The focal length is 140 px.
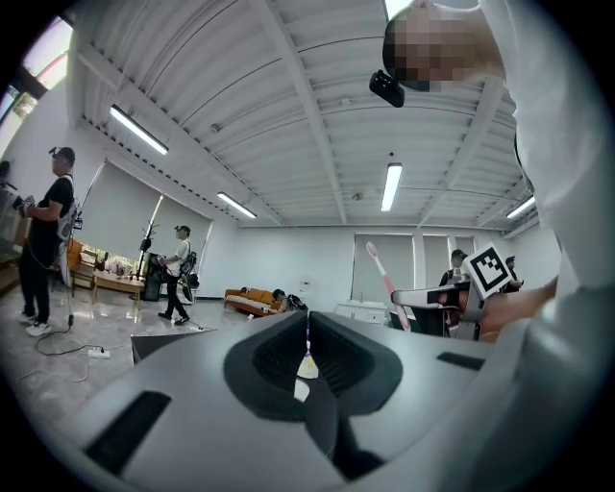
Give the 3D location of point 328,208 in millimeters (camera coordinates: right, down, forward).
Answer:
(520, -825, 3424)

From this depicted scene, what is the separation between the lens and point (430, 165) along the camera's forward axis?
5.397 feet

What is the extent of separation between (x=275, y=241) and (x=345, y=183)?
2746mm

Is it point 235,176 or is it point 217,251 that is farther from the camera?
point 217,251

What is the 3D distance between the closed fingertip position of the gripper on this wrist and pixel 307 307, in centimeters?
275.5

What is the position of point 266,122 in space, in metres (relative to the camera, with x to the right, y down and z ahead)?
(-0.504, -1.516, 1.494)

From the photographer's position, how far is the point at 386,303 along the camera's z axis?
10.185 feet

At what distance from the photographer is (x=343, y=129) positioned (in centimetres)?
148.7

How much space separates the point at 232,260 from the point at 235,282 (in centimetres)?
80.1

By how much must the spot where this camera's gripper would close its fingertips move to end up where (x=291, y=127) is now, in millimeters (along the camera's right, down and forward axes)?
(-197, -1511, 1443)

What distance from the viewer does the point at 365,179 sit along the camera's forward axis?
2.28 m

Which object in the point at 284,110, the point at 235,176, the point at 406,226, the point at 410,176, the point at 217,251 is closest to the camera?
the point at 284,110

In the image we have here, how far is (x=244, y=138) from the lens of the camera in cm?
174.8

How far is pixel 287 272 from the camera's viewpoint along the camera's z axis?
3.97 meters

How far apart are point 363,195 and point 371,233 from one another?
1711 mm

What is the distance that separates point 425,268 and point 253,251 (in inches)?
194.01

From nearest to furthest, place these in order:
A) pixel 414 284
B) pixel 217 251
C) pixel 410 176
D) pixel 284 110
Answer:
pixel 284 110 → pixel 410 176 → pixel 414 284 → pixel 217 251

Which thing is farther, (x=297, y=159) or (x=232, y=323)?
(x=232, y=323)

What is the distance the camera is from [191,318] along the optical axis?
2220 mm

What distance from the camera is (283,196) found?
125.33 inches

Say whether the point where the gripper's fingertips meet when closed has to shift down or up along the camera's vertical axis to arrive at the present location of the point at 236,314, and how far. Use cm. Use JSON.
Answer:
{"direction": "down", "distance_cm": 178.3}

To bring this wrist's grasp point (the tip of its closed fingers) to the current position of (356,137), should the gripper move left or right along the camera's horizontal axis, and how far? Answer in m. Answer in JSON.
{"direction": "right", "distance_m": 0.637}

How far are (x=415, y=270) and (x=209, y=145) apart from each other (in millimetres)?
4966

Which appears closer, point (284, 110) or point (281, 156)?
point (284, 110)

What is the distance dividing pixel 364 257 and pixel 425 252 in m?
1.62

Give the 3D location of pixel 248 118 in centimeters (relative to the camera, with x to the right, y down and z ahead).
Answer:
(-73.6, -156.7, 143.4)

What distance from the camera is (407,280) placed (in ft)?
10.15
